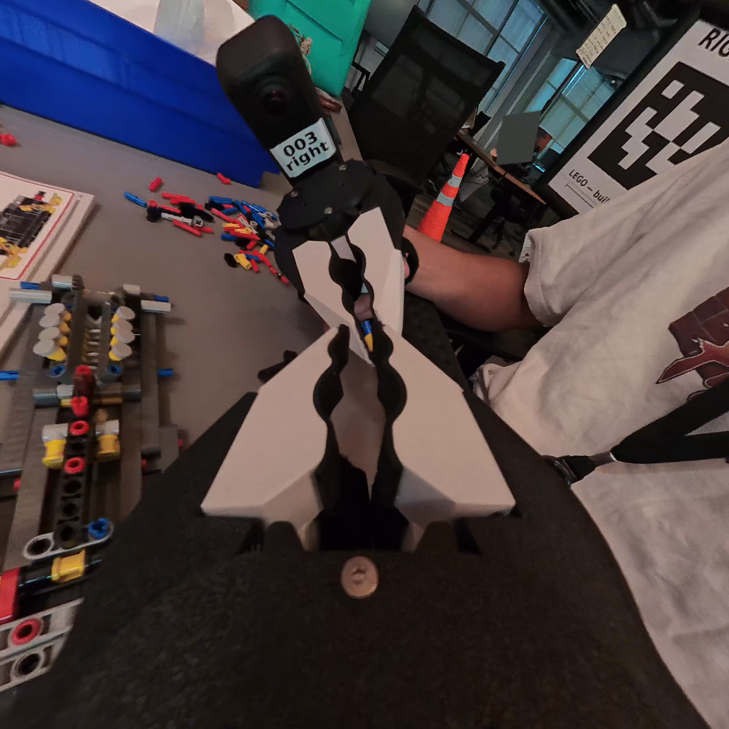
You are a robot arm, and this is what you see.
A straight line from the surface at (25, 606) to the surface at (712, 392) would be 354 millimetres long.
The surface at (42, 258) and the surface at (191, 160) are 222 millimetres apart.
distance from the surface at (78, 25) to the surface at (589, 343) is roughly 503 millimetres
Judging by eye, the surface at (25, 606) is 103 millimetres from the camera.
The distance from the camera to the surface at (42, 258) comes out to 197 millimetres.
The range from the camera to the surface at (712, 392) is 194 millimetres.
Of the surface at (465, 270) and the surface at (589, 343), the camera is closer to the surface at (589, 343).
